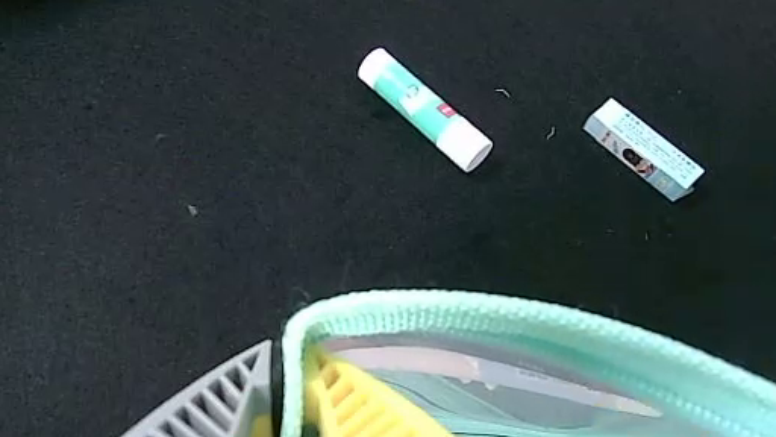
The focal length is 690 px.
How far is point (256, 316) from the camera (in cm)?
28.3
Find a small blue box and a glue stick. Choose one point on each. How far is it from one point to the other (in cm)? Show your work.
Small blue box: at (643, 149), depth ≈ 29.3 cm
Glue stick: at (423, 110), depth ≈ 29.7 cm
Gap across the image ≈ 9.4 cm
Depth gap = 29.7 − 29.3 = 0.4 cm
Straight-line distance = √(gap across the image² + depth gap²) = √(9.4² + 0.4²) = 9.4 cm
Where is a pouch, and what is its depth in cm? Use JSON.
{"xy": [534, 330], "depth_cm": 13.7}
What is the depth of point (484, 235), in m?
0.291
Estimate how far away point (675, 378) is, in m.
0.141
